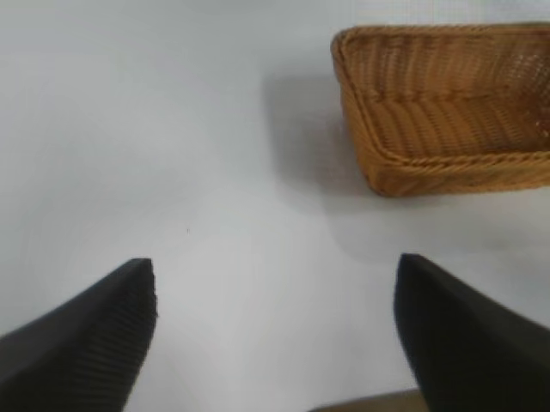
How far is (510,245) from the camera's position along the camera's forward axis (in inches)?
17.15

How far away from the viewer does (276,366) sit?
35.2 cm

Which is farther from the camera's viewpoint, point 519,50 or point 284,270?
point 519,50

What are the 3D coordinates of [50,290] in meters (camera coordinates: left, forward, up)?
(0.190, 0.370, -0.079)

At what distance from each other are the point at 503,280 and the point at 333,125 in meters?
0.236

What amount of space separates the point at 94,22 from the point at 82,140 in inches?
7.93

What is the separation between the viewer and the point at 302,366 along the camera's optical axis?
1.157 ft

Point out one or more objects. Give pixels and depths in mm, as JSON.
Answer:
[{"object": "basket", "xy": [446, 106], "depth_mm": 529}]

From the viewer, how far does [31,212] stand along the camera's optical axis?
0.409m

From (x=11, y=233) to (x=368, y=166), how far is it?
324mm

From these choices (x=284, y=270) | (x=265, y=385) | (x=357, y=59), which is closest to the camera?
(x=265, y=385)

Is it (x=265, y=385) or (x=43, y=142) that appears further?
(x=43, y=142)

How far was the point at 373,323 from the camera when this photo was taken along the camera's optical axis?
37.8cm

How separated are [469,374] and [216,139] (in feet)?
1.386

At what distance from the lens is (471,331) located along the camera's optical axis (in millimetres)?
82

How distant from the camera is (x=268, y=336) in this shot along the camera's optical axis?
365 mm

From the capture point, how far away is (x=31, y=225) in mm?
402

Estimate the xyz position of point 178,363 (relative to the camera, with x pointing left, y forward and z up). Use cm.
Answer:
(7.9, 34.7, -13.1)
